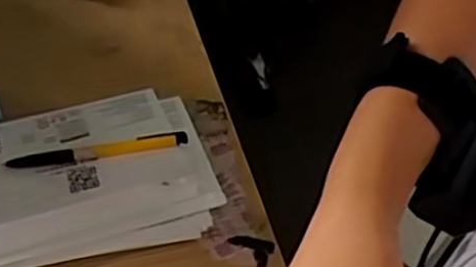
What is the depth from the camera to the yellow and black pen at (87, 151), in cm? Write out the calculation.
Edges: (5, 166), (188, 137)
True size across the line of sight ≈ 14.9 cm
Size in the image = √((188 − 5)² + (166 − 137)²) = 185 px
Focal length ≈ 680 px
Depth = focal length × true size / size in the image = 680 × 14.9 / 185 = 54.8 cm
